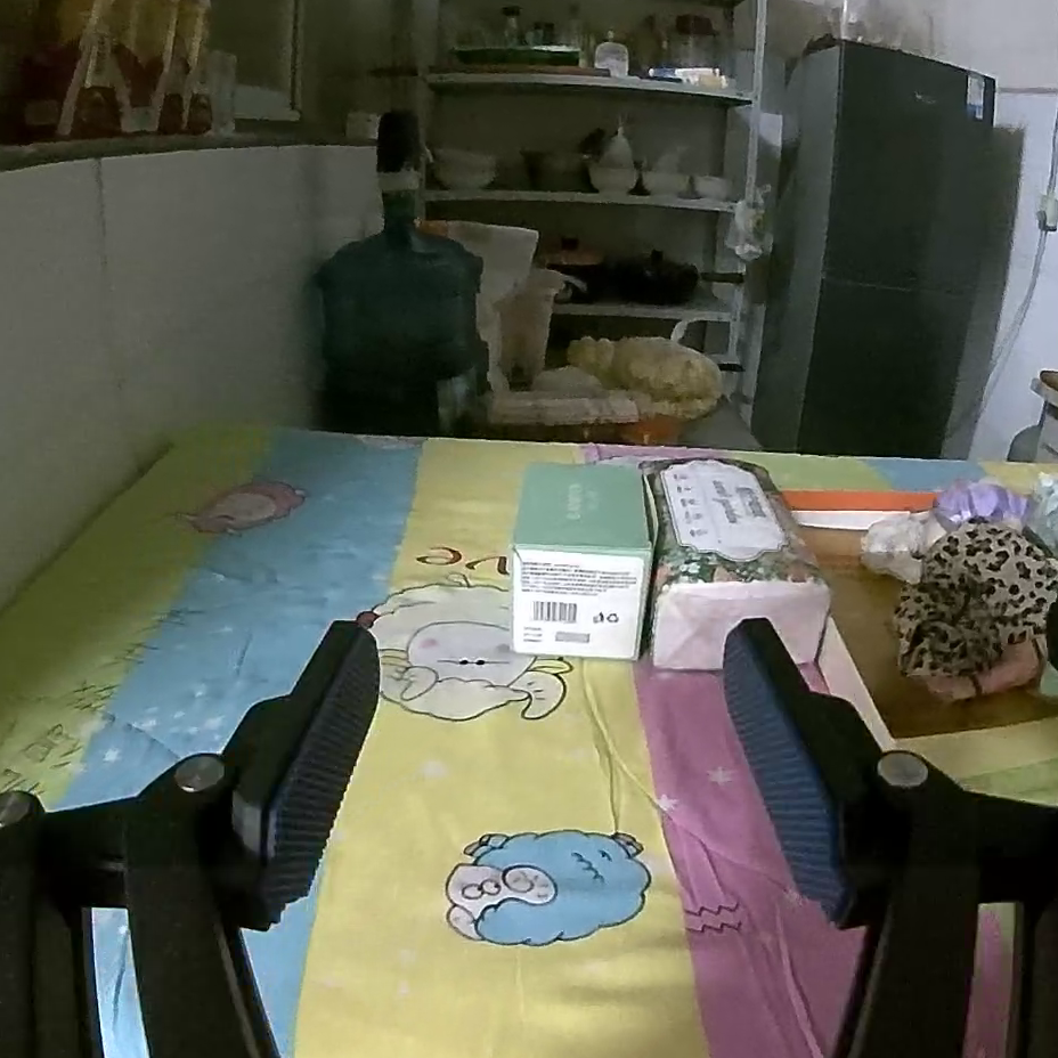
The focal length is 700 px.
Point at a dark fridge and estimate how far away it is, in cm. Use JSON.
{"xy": [895, 176], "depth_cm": 176.4}
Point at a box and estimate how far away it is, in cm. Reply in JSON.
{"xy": [585, 526], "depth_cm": 33.0}
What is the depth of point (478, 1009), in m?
0.171
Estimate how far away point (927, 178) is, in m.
1.765
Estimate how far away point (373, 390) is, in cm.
111.3
